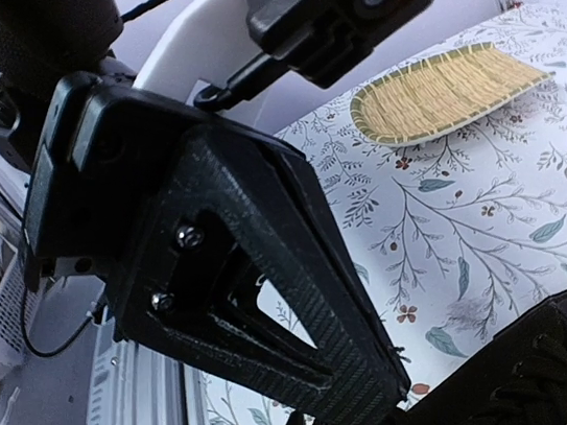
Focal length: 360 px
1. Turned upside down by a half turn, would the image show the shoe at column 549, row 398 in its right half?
No
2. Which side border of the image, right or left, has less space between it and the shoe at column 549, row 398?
Right
